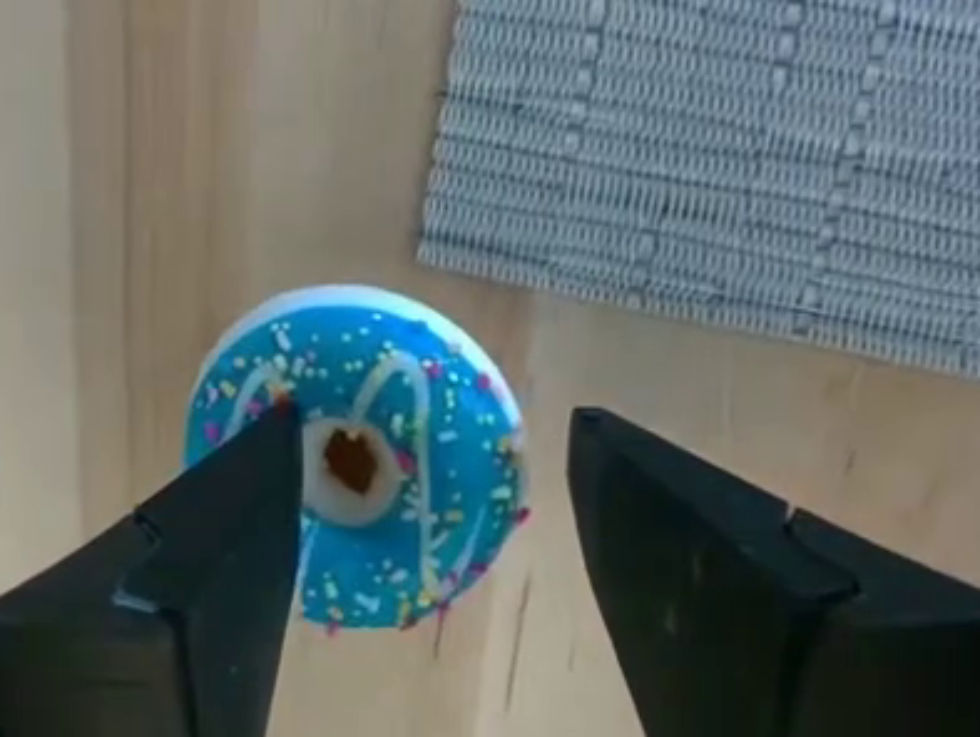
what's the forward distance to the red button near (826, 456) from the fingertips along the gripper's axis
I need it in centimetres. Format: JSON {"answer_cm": null}
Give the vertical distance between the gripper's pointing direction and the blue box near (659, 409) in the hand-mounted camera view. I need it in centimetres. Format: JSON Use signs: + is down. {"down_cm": null}
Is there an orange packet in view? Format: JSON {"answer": false}
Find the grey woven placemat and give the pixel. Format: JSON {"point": [876, 120]}
